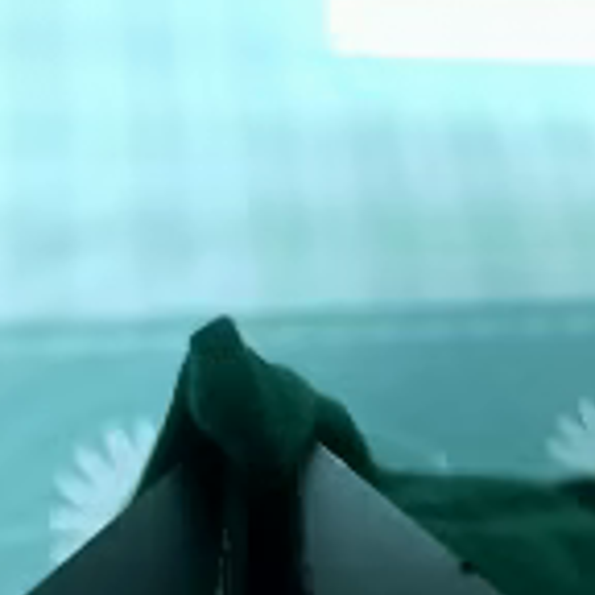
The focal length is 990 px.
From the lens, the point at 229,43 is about 71.7 cm away.
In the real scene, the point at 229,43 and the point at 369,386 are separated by 27.1 cm, point to point.
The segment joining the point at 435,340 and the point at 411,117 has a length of 17.3 cm.
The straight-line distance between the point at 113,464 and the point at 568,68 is 46.7 cm.
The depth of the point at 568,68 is 77.8 cm.
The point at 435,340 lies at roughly 65.9 cm from the camera.
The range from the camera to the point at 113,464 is 57.5 cm.
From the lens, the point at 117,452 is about 57.8 cm away.
